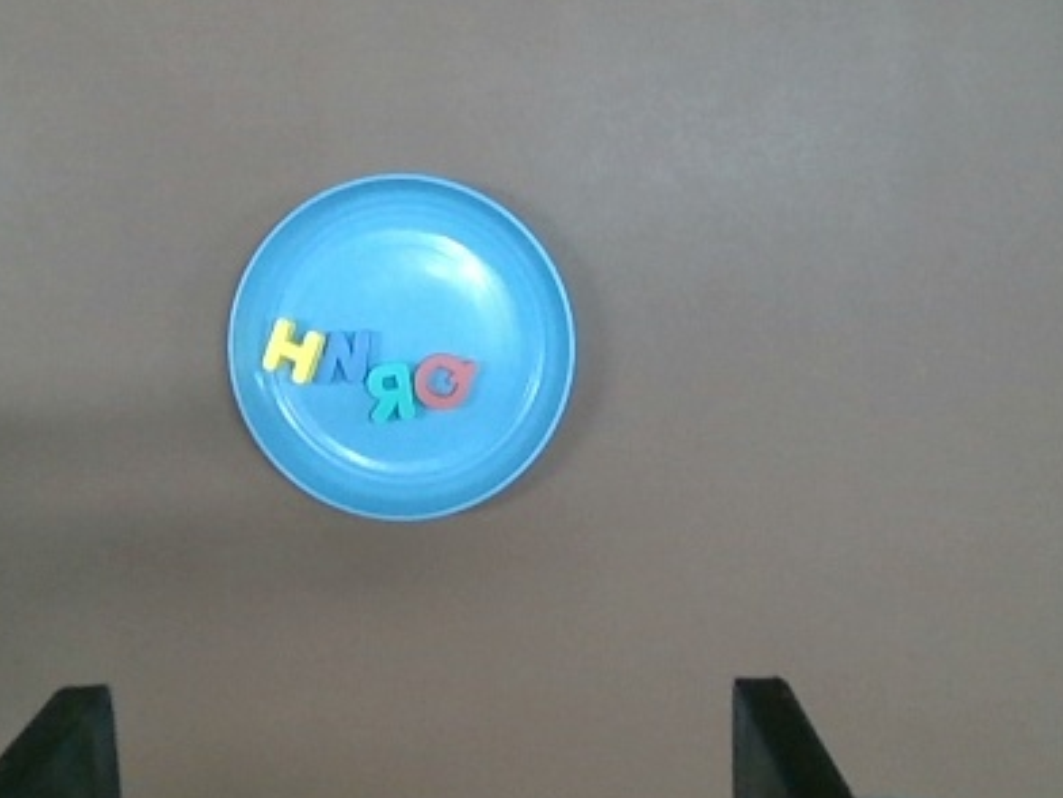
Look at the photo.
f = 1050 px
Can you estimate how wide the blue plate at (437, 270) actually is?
199 mm.
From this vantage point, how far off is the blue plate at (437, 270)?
614 mm.
